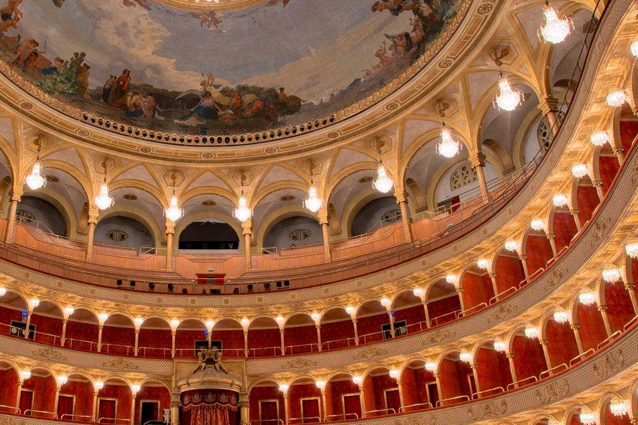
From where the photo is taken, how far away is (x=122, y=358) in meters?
28.8

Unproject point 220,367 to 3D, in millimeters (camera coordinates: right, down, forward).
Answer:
(-4515, 6953, 28923)

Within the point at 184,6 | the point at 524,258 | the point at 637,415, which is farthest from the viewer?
the point at 184,6

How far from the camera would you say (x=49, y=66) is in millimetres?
29168

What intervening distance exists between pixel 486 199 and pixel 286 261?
10.5m

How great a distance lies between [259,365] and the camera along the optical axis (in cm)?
3035

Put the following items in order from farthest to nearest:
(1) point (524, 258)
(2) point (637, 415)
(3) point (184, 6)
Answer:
(3) point (184, 6)
(1) point (524, 258)
(2) point (637, 415)

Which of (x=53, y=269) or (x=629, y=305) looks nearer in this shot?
(x=629, y=305)

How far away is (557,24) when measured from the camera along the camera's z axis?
1850 centimetres

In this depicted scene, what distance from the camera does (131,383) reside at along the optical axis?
2913 centimetres

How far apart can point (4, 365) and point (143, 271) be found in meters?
8.62

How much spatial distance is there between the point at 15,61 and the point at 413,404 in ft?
75.6

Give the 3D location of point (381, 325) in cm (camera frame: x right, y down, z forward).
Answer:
(283, 551, 3273)

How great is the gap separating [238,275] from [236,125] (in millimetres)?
8026

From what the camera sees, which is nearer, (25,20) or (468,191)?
(25,20)

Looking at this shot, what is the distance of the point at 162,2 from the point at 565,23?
18399 millimetres

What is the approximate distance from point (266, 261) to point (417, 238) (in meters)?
7.92

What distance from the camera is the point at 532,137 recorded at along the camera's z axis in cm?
3129

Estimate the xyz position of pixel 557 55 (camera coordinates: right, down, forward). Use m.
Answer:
(9.14, -6.21, 27.97)

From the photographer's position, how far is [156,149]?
33.4 meters

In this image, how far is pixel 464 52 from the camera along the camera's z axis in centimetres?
2883

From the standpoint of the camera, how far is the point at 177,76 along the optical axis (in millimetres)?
32823

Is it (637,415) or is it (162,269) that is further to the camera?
(162,269)
